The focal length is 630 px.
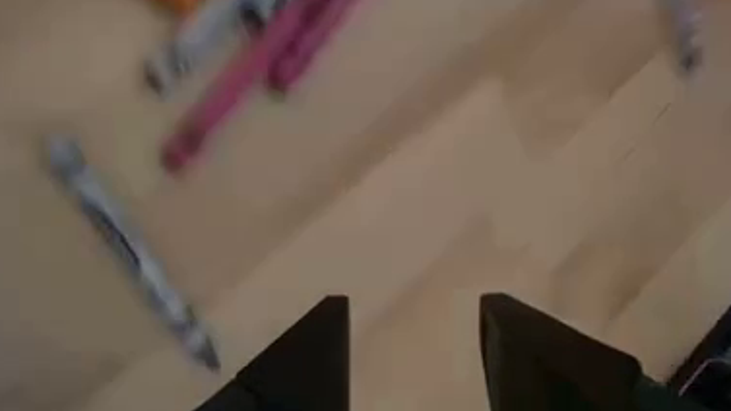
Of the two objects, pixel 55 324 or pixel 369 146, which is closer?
pixel 55 324

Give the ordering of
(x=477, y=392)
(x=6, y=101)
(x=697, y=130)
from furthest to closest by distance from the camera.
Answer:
(x=697, y=130) > (x=477, y=392) > (x=6, y=101)

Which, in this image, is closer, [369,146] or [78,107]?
[78,107]

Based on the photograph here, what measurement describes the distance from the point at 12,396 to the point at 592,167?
24.4 centimetres

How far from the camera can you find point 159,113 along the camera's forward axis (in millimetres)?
199

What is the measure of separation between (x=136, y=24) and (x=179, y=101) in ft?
0.087

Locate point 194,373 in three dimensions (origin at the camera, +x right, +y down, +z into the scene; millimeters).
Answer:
(-58, 57, 212)

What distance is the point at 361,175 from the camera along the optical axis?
0.768 feet

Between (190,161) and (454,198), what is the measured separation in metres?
0.106

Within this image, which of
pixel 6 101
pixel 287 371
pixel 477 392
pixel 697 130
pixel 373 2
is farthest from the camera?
pixel 697 130

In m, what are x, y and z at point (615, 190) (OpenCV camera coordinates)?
(0.118, -0.007, 0.296)

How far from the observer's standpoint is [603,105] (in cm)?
28.7

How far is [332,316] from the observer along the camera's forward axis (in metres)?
0.091

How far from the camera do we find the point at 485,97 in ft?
0.841

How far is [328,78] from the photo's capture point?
224 millimetres

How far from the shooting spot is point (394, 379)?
0.250 metres

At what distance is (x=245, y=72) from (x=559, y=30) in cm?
14.2

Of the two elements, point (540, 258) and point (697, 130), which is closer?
point (540, 258)

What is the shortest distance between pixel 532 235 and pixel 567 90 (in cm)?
6.6

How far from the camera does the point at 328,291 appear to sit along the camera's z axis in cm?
23.2

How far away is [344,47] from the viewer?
22.6 centimetres

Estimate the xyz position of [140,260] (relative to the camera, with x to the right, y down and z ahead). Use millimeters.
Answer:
(-72, 18, 200)
